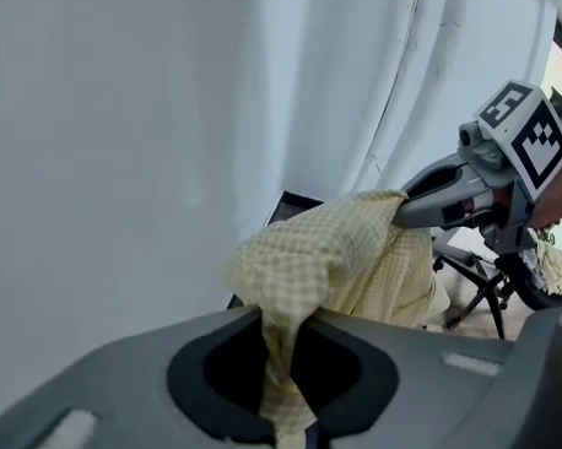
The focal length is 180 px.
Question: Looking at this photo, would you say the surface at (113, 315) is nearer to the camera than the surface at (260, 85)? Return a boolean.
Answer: true

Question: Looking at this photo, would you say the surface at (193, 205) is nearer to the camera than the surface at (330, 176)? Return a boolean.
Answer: true

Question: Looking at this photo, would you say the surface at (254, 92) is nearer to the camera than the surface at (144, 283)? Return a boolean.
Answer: false

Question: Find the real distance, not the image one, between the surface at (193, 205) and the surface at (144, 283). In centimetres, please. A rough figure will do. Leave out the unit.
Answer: 13

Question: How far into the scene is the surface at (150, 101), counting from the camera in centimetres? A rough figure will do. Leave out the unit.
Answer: 12

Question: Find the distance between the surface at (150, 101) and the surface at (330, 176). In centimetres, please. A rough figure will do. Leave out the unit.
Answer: 95

